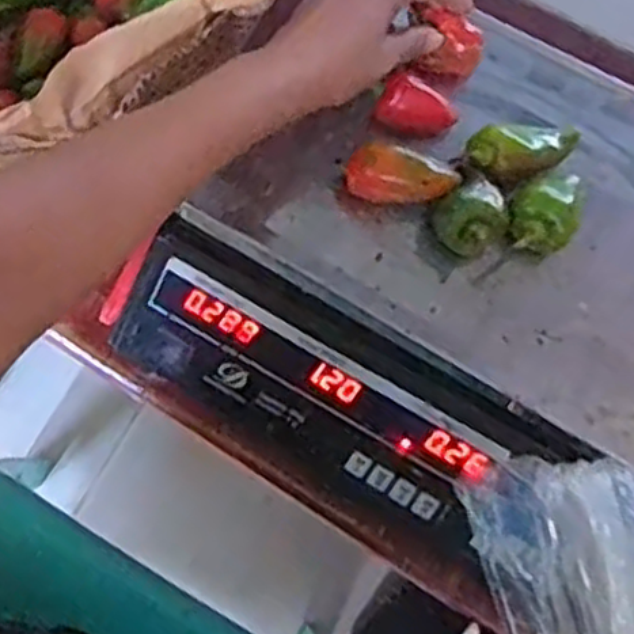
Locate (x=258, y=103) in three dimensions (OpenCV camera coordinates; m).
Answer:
(-0.029, -0.109, 0.458)

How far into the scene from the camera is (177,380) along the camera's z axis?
0.630 metres

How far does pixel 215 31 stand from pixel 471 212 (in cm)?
18.3

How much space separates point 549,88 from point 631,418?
0.214m

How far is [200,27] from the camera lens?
482 mm

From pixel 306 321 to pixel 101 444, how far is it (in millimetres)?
547

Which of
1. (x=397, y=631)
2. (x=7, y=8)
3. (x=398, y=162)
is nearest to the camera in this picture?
(x=398, y=162)

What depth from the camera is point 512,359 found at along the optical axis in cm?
56.5

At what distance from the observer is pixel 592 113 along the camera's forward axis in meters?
0.613

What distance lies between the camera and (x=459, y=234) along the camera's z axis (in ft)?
1.807

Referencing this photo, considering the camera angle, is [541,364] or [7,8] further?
[7,8]

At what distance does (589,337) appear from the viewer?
1.874 feet

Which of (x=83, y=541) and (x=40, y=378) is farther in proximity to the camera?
(x=40, y=378)

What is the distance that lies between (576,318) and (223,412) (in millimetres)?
231

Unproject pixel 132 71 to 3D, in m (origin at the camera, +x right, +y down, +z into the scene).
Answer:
(-0.098, -0.130, 0.466)

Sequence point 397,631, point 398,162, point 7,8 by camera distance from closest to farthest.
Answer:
point 398,162 < point 7,8 < point 397,631

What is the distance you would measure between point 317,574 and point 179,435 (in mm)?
209

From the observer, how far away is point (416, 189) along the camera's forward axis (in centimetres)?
55.7

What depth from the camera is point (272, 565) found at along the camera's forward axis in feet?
3.393

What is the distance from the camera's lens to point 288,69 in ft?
1.546

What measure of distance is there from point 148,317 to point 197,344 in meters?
0.037

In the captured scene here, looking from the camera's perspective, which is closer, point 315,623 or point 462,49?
point 462,49

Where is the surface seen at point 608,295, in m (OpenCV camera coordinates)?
(0.170, -0.016, 0.575)
